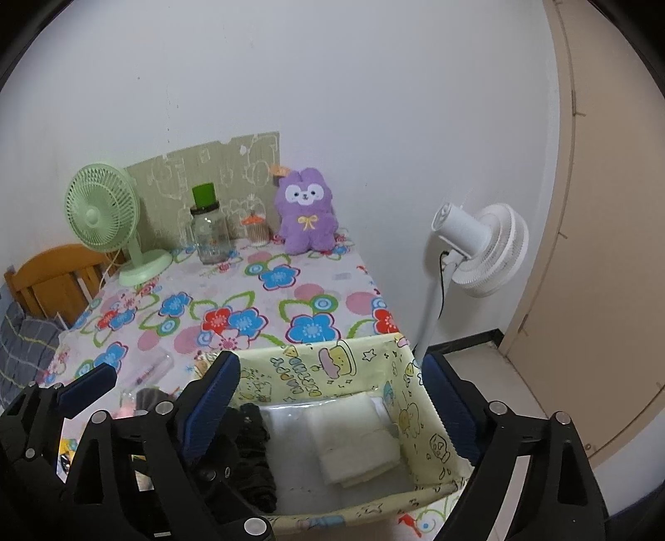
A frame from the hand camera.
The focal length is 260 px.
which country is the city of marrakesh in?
marrakesh is in morocco.

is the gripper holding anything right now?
no, the jaws look open and don't seem to be holding anything.

Find the depth of the white floor fan at (477,249).
60.3 cm

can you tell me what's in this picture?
it's a room with a flower-print covered table holding a green fan, a clear jar, a purple plush toy and a cartoon-print bin with cloths in it, with a white fan beside it and black gripper parts in front.

Need to know if the yellow cartoon-print box at (332,366) is further from the camera than the crumpled black cloth at (249,449). Return a boolean.
true

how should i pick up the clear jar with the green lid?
grip it gently but firmly around its body and keep it upright, since it could be breakable.

